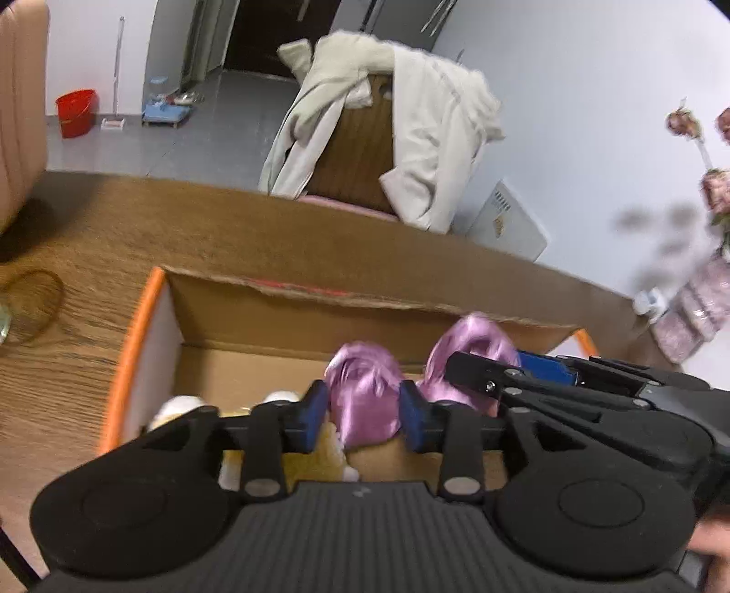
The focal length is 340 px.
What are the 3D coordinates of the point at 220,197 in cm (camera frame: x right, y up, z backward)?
(-15.3, 11.4, -32.9)

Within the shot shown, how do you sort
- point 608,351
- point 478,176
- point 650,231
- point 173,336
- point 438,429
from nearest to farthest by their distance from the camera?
1. point 438,429
2. point 173,336
3. point 608,351
4. point 650,231
5. point 478,176

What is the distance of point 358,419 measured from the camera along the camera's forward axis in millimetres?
187

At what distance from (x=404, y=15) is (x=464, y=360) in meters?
2.78

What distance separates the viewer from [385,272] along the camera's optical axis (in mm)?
336

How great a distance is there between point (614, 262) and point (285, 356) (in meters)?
0.92

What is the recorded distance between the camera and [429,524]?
47 mm

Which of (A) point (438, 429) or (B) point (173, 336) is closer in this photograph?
(A) point (438, 429)

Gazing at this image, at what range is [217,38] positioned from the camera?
270.2 centimetres

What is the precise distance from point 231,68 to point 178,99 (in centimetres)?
193.0

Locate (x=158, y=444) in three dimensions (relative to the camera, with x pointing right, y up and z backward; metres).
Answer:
(-0.053, -0.036, -0.071)

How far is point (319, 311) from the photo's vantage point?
0.666ft

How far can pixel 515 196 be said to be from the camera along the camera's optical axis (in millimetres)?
1181

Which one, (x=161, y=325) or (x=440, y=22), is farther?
(x=440, y=22)

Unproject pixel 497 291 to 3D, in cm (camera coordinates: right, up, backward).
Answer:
(15.9, 1.5, -38.6)

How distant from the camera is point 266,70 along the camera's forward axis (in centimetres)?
335.0

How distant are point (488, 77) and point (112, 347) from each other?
188.3cm

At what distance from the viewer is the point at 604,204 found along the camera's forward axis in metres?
0.79

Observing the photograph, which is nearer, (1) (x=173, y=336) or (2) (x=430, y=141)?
(1) (x=173, y=336)

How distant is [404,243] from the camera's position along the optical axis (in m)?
0.38

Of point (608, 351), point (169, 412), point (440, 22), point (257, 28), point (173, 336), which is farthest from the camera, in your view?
point (257, 28)

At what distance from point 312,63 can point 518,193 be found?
88.9cm

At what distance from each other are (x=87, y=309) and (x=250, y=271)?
0.14 m
